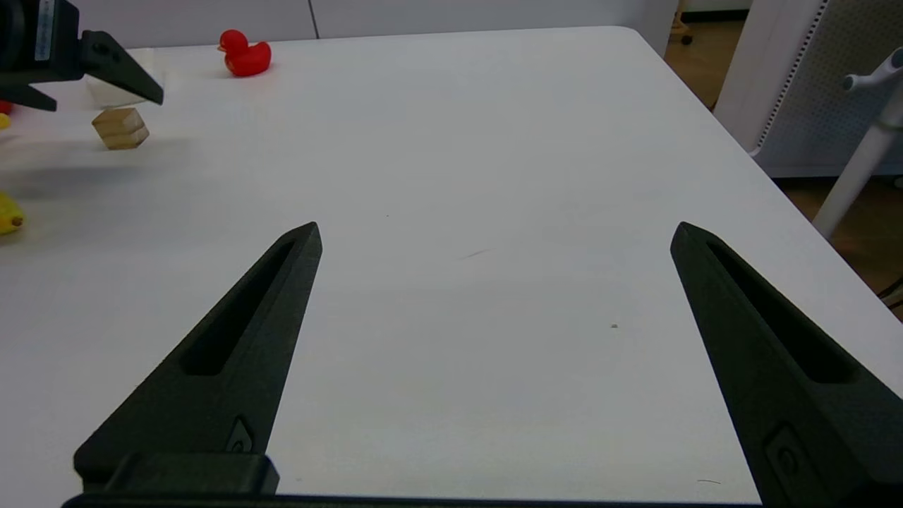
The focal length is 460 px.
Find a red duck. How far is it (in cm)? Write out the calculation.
Position in the image: (244, 54)
Edge pixels: (234, 76), (248, 42)
Apparent span = √((248 - 234)² + (76 - 42)²) = 37 px
True span ≈ 4.6 cm
Depth = focal length × true span / apparent span = 460 × 4.6 / 37 = 57.2 cm
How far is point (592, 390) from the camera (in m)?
0.255
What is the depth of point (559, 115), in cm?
48.5
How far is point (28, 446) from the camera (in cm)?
23.9
